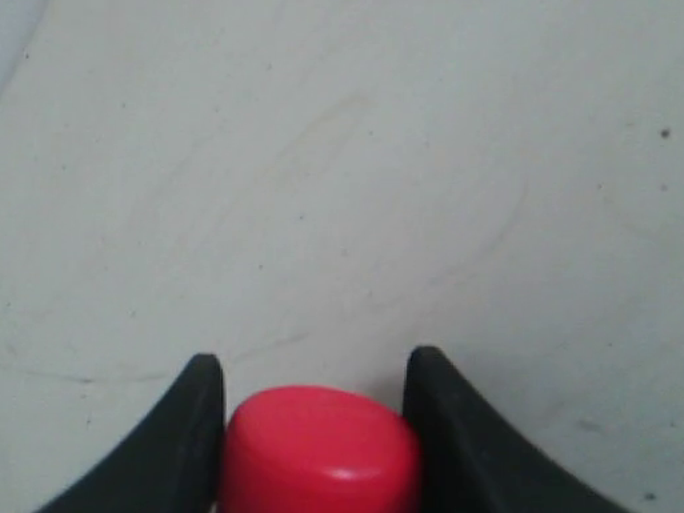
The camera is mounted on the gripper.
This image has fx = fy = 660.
point (294, 339) camera depth: 151 mm
farther one between point (255, 192) and point (439, 292): point (255, 192)
point (0, 287) → point (294, 339) length: 135 mm
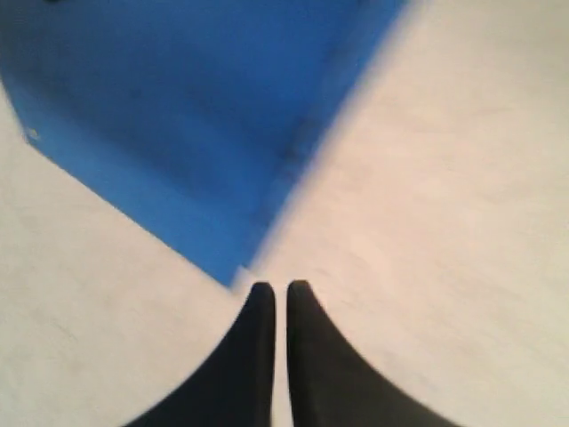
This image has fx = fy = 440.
point (85, 318) camera depth: 250 mm
point (477, 42) → point (500, 286) length: 146 mm
